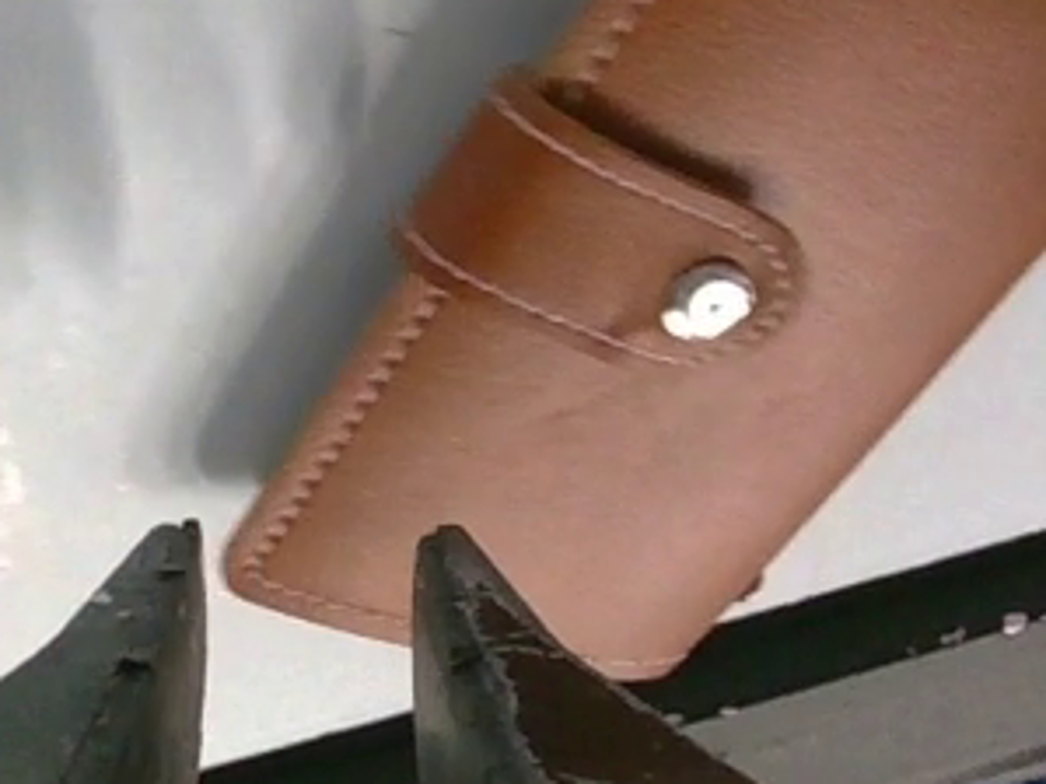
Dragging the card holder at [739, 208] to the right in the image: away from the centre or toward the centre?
away from the centre
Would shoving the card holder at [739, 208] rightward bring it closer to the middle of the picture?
no
